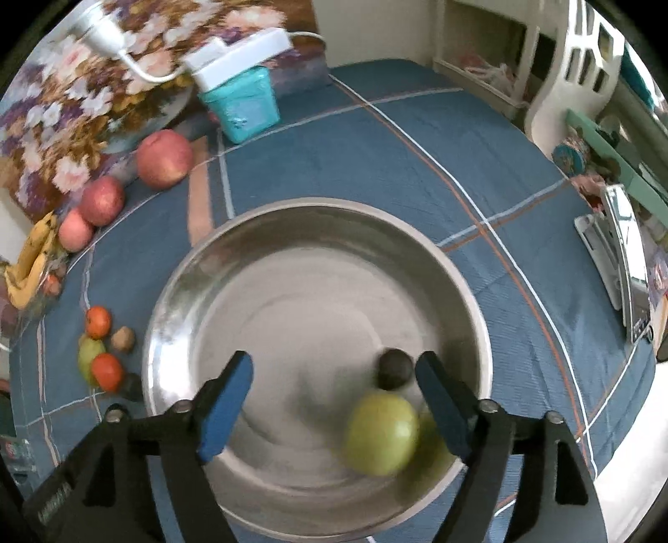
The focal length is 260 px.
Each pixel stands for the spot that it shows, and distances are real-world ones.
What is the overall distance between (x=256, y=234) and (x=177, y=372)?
12.3 centimetres

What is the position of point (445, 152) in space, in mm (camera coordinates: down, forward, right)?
(-139, 221, 116)

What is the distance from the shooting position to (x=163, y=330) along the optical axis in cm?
15.9

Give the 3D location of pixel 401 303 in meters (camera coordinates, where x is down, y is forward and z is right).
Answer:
(0.011, 0.170, 0.046)

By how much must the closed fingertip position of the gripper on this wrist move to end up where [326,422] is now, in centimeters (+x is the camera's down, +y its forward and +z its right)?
(5.2, 2.2, -0.5)

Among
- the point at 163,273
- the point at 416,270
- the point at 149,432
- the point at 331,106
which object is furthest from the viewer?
the point at 331,106

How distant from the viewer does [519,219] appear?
0.185 m

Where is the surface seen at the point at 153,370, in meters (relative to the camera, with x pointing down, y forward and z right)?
(0.061, 0.145, -0.131)

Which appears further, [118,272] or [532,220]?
[118,272]

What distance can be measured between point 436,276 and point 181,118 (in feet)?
1.238

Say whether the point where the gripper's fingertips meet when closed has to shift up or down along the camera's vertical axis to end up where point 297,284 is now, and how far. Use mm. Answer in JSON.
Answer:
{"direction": "up", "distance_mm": 38}

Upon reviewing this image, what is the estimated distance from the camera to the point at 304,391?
0.161 metres

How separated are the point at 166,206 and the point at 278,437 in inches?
10.27

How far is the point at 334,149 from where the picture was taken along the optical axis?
233 millimetres

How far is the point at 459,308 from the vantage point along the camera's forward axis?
140mm

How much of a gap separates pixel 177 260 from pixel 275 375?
5.52 inches

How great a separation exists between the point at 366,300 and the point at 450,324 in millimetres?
60

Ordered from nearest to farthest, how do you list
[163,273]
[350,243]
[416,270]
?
1. [416,270]
2. [350,243]
3. [163,273]

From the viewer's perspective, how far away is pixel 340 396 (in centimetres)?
15.7

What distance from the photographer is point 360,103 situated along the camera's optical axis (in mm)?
270

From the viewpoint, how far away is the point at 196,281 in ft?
0.578

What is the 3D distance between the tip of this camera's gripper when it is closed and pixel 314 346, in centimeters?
4.4

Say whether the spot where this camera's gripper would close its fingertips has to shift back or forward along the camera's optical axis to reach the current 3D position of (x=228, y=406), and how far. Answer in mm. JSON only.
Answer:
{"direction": "back", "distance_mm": 50}

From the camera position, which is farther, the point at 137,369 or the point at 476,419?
the point at 137,369

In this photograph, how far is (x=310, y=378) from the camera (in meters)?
0.163

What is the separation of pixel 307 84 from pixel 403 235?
30.9cm
